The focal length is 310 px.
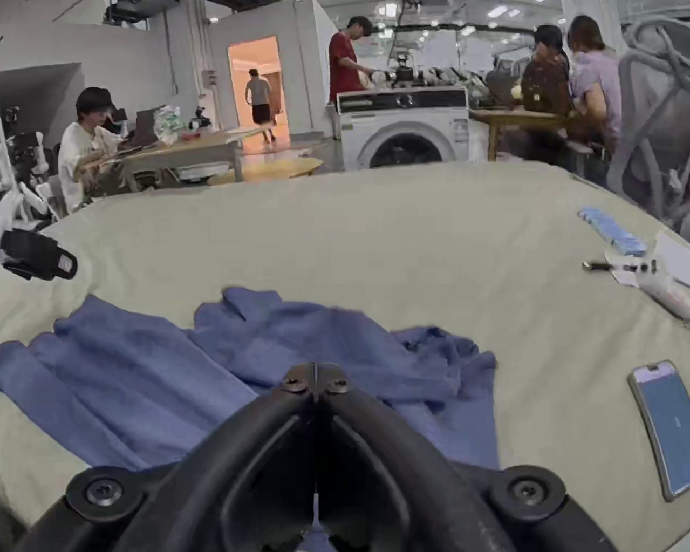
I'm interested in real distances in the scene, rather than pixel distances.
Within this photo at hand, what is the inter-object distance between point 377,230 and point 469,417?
16.11 inches

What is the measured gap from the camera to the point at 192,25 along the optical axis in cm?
405.1

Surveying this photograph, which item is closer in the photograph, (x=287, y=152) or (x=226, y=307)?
(x=226, y=307)

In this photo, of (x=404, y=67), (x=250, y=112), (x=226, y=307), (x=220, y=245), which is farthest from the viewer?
(x=250, y=112)

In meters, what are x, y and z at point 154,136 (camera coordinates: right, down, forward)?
(-1.067, -0.762, 1.367)

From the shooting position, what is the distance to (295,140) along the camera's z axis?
568.5cm

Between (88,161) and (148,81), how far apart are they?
186.28 inches

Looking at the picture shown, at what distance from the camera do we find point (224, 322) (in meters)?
0.347

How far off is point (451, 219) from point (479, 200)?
0.149m

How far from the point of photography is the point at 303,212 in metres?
0.700

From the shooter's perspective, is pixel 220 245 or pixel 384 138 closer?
pixel 220 245

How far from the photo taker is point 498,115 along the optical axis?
1102 mm

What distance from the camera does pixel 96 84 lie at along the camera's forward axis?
3.054m

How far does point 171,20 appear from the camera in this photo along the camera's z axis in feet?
12.623

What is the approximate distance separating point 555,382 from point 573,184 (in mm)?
764

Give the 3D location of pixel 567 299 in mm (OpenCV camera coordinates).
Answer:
(291, 41, 337)

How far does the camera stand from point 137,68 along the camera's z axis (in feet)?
12.305

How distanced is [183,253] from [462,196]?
64.7cm

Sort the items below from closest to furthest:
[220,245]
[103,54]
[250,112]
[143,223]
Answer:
[220,245] < [143,223] < [103,54] < [250,112]

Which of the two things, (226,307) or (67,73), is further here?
(67,73)

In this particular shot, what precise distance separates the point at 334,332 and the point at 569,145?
1407 mm

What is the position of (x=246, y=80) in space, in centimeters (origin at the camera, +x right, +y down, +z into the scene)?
(-200.3, -401.7, 522.8)

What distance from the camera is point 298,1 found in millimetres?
4265
